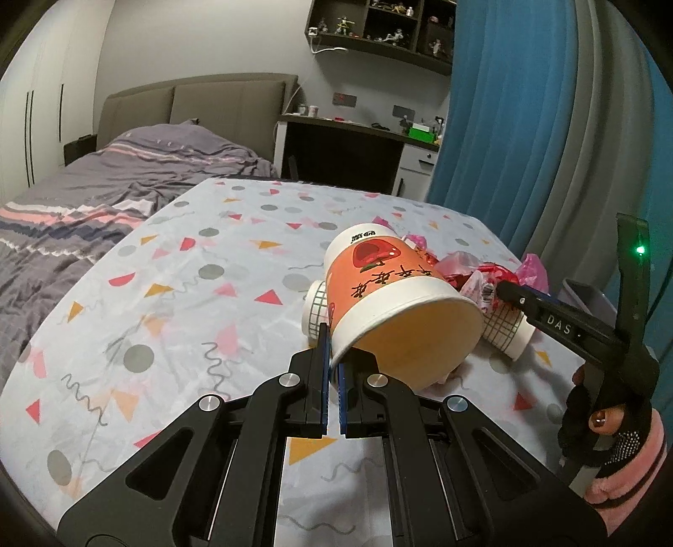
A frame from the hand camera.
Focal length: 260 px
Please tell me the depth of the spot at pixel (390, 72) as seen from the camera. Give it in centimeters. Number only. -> 146.4
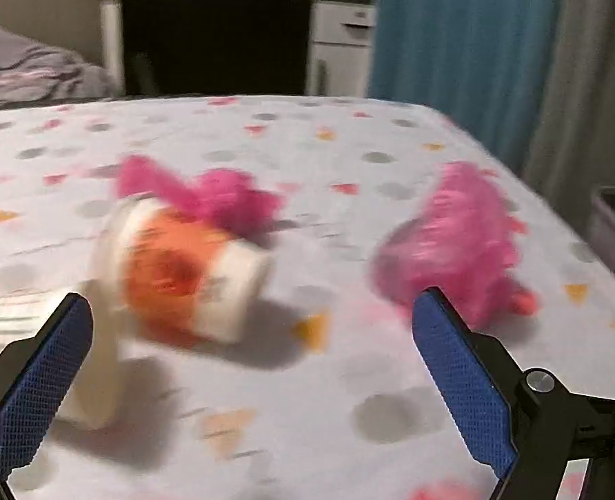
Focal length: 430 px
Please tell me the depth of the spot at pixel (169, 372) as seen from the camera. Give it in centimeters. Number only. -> 21.0
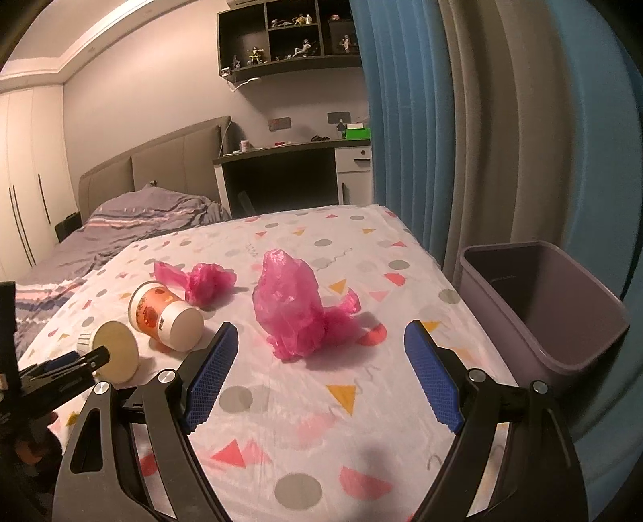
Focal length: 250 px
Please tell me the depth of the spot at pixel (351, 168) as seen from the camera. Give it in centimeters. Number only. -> 133.2
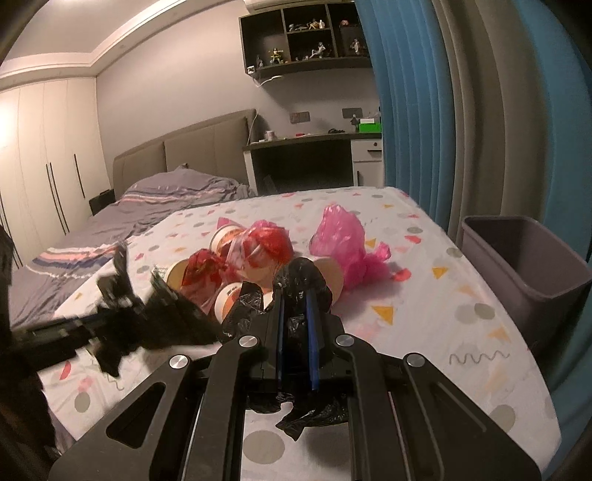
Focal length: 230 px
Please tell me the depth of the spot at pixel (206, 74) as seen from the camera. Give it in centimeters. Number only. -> 160.9
